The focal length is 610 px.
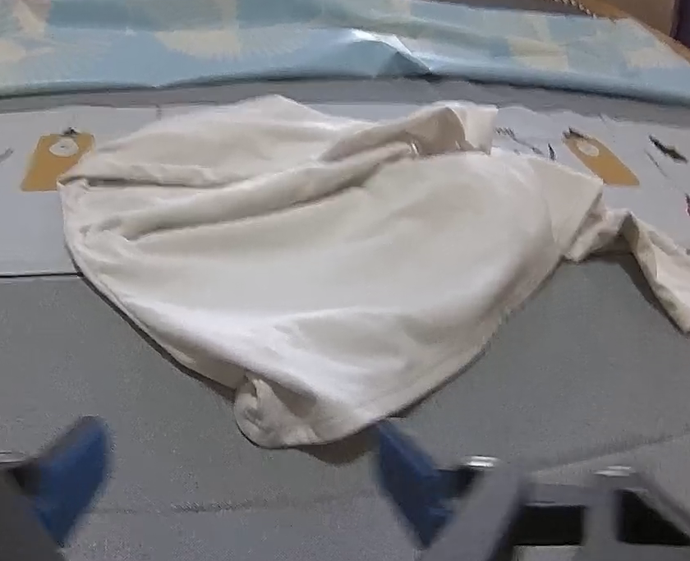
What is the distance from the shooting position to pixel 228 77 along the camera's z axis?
759 mm

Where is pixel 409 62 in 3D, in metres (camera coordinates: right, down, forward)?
(0.097, -0.305, 0.827)

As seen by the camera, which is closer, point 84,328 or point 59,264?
point 84,328

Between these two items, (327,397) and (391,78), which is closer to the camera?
(327,397)

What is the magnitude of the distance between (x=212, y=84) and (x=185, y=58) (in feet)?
0.19

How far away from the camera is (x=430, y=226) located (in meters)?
0.47

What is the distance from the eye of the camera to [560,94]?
2.917 feet

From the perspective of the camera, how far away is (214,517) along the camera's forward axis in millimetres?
297

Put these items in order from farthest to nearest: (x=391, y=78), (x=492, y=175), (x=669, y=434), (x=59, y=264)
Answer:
(x=391, y=78) → (x=492, y=175) → (x=59, y=264) → (x=669, y=434)

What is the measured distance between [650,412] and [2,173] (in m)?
0.60

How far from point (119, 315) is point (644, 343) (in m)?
0.40

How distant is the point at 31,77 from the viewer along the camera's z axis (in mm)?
692

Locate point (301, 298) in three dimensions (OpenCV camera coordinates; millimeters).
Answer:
(-30, 12, 424)

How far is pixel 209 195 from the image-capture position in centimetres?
48.4

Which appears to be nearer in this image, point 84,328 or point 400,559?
point 400,559

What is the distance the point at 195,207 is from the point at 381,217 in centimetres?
14.9

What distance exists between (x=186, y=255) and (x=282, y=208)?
9.4 centimetres

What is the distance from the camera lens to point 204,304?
409mm

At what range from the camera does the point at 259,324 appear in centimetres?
37.6

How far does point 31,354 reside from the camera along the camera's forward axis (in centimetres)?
36.3

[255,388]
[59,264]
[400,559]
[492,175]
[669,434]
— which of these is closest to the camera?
[400,559]

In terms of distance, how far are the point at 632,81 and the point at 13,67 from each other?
996 mm

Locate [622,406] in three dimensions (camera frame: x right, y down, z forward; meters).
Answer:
(0.197, 0.086, 0.395)
